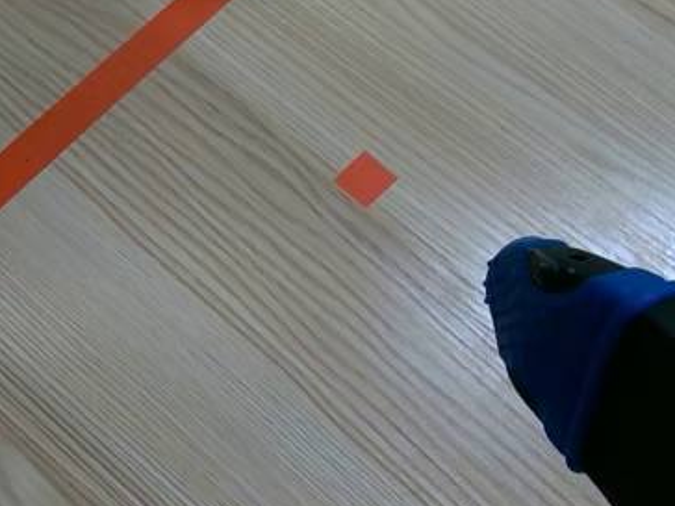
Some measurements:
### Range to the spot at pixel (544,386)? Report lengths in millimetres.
~104 mm

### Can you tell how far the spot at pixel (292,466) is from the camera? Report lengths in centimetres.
~27.6 cm

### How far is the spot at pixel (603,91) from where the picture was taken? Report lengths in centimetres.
~34.1 cm

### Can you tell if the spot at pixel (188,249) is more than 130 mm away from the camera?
yes

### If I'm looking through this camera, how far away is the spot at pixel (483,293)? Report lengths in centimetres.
~30.5 cm

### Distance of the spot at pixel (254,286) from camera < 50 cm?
yes

